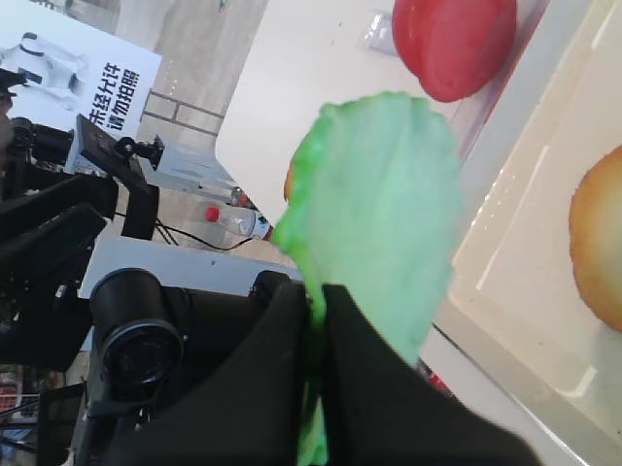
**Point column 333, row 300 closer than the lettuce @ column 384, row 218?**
yes

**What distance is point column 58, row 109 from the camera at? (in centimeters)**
224.0 centimeters

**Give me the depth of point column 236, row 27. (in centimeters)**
314.4 centimeters

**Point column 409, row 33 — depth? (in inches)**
10.9 inches

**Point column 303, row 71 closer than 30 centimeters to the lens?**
no

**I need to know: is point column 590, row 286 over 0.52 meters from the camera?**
no

